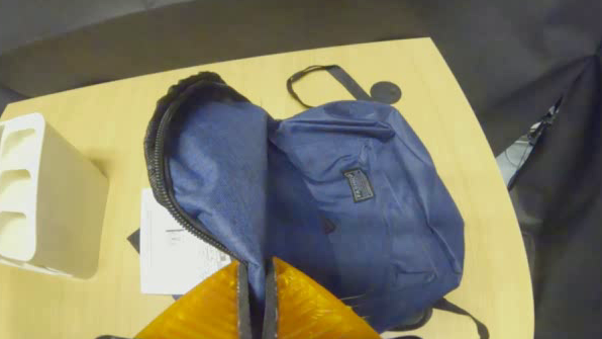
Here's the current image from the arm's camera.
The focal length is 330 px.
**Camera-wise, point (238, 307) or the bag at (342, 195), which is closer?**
point (238, 307)

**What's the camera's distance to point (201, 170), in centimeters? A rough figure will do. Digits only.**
16

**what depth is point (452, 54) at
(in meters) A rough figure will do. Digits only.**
0.65

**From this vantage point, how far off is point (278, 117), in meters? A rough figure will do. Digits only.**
0.56

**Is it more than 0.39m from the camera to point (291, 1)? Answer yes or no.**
yes

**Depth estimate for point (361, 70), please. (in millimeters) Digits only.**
599

